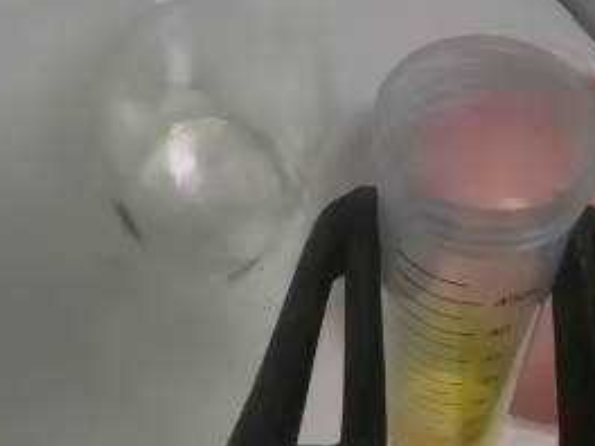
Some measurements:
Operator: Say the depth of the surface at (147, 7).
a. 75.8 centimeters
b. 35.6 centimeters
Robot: b
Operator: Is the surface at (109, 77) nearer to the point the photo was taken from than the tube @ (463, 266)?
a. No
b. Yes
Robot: a
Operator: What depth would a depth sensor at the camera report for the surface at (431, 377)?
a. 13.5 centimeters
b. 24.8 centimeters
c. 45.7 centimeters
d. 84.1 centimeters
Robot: a
